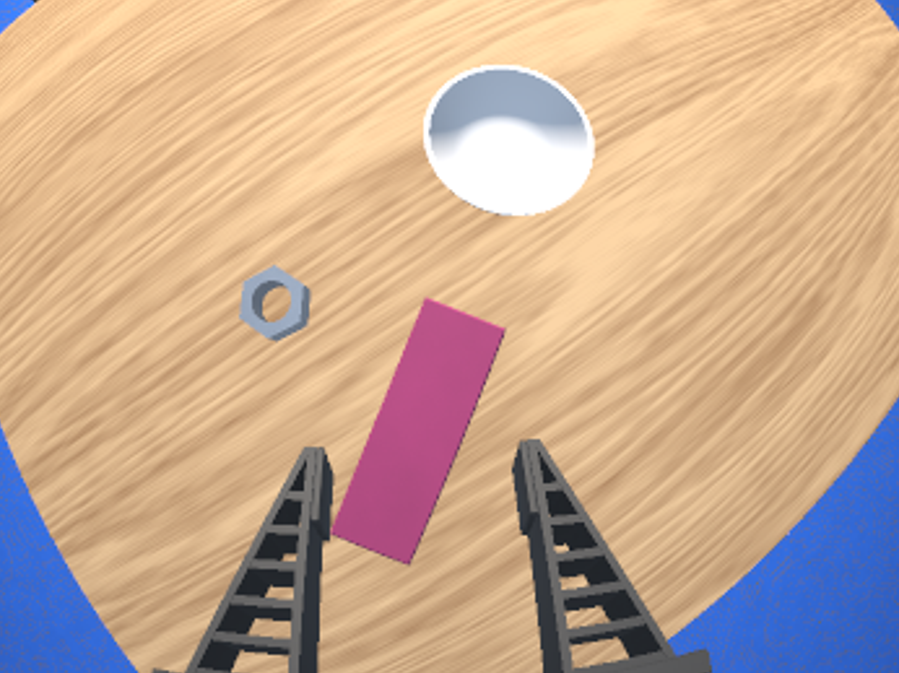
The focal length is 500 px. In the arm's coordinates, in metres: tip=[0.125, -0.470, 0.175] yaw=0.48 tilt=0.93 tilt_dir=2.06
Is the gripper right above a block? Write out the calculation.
Block: pixel (417, 432)
Spot straight below the gripper: (423, 427)
Error right in the picture ≈ -0.003 m
Error up in the picture ≈ -0.003 m
Picture right, in the arm's axes = (cos(yaw), sin(yaw)) = (cos(0.48), sin(0.48)) = (0.887, 0.462)
Picture up, in the arm's axes = (-sin(yaw), cos(yaw)) = (-0.462, 0.887)
Move = error right × picture right + error up × picture up = -0.003 × (0.887, 0.462) + (-0.003) × (-0.462, 0.887) = (-0.001, -0.004) m
New position = tip + move = (0.125, -0.470) + (-0.001, -0.004) = (0.124, -0.474) m
Distance to move = √((-0.001)² + (-0.004)²) = 0.004 m
Lined up (within 0.02 m)? 0.004 < 0.02, so yes
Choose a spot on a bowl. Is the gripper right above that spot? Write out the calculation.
Bowl: pixel (507, 139)
Spot straight below the gripper: (423, 427)
Error right in the picture ≈ 0.052 m
Error up in the picture ≈ 0.151 m
Picture right, in the arm's axes = (cos(yaw), sin(yaw)) = (cos(0.48), sin(0.48)) = (0.887, 0.462)
Picture up, in the arm's axes = (-sin(yaw), cos(yaw)) = (-0.462, 0.887)
Move = error right × picture right + error up × picture up = 0.052 × (0.887, 0.462) + 0.151 × (-0.462, 0.887) = (-0.024, 0.158) m
New position = tip + move = (0.125, -0.470) + (-0.024, 0.158) = (0.101, -0.312) m
Distance to move = √((-0.024)² + 0.158²) = 0.160 m
Lined up (within 0.02 m)? 0.160 ≥ 0.02, so no
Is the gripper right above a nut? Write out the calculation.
Nut: pixel (258, 294)
Spot straight below the gripper: (423, 427)
Error right in the picture ≈ -0.083 m
Error up in the picture ≈ 0.066 m
Picture right, in the arm's axes = (cos(yaw), sin(yaw)) = (cos(0.48), sin(0.48)) = (0.887, 0.462)
Picture up, in the arm's axes = (-sin(yaw), cos(yaw)) = (-0.462, 0.887)
Move = error right × picture right + error up × picture up = -0.083 × (0.887, 0.462) + 0.066 × (-0.462, 0.887) = (-0.104, 0.020) m
New position = tip + move = (0.125, -0.470) + (-0.104, 0.020) = (0.021, -0.450) m
Distance to move = √((-0.104)² + 0.020²) = 0.106 m
Lined up (within 0.02 m)? 0.106 ≥ 0.02, so no
